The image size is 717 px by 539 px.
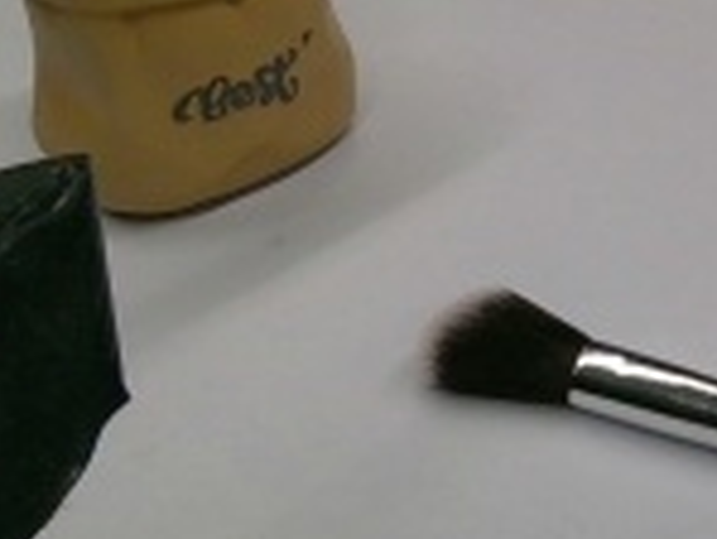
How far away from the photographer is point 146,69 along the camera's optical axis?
0.826 ft

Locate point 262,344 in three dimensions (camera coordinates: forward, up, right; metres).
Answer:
(0.239, -0.016, -0.020)

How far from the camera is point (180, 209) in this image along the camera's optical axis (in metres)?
0.277

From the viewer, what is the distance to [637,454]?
202mm

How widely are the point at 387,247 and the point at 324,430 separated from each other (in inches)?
2.21

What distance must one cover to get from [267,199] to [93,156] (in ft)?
0.139

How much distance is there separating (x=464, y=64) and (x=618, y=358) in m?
0.137

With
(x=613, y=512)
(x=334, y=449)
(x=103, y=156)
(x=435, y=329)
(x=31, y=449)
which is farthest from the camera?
(x=103, y=156)

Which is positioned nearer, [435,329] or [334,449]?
[334,449]

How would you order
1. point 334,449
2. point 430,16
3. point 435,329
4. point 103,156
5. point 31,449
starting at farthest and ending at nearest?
1. point 430,16
2. point 103,156
3. point 435,329
4. point 334,449
5. point 31,449

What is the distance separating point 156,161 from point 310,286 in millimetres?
51

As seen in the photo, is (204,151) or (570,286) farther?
(204,151)

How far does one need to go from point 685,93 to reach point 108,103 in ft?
0.514

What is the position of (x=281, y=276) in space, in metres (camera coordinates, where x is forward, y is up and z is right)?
(0.254, -0.001, -0.017)

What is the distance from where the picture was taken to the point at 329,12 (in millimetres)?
274

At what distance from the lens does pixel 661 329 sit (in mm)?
225

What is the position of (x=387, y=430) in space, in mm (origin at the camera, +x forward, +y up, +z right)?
(215, -32, 7)

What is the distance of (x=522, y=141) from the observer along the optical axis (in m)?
0.284

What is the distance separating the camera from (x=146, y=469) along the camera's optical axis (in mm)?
218

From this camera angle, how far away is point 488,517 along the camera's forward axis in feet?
0.647

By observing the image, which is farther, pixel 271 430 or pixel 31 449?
pixel 271 430

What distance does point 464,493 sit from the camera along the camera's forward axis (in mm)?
201

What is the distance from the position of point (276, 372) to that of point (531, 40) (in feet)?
0.493
